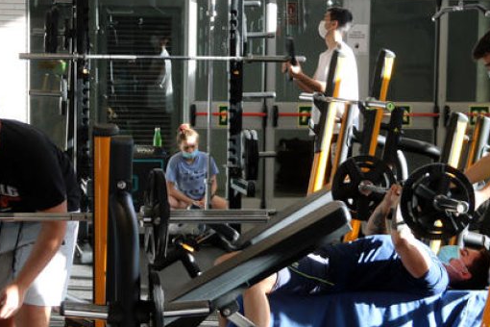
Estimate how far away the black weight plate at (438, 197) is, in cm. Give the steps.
Endpoints: (438, 162), (437, 240)
Actual size: about 29.3 cm
Size in pixels = sqrt((438 - 437)^2 + (240 - 162)^2) = 78 px
Focal length: about 1230 px
Distance = focal length * actual size / size in pixels = 1230 * 29.3 / 78 = 462.0 cm
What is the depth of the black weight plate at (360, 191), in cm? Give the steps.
Endpoints: (389, 165), (351, 215)
Actual size: about 26.8 cm
Size in pixels = sqrt((389 - 351)^2 + (215 - 165)^2) = 63 px
Distance = focal length * actual size / size in pixels = 1230 * 26.8 / 63 = 523.2 cm
